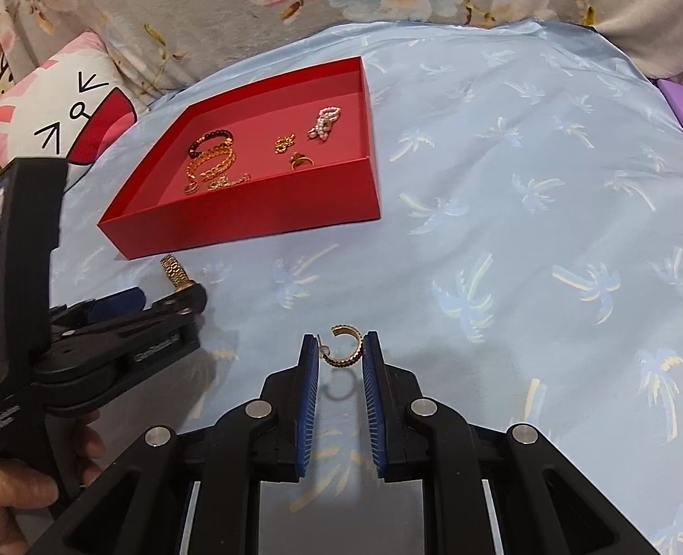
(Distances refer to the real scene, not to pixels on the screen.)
(1) Tell me how far it is between pixel (344, 207) and pixel (493, 184).
Solution: roughly 0.112 meters
(2) Where in the image do you see a pale blue palm-print cloth, and how far from the camera (in m)?
Solution: (526, 225), 0.190 meters
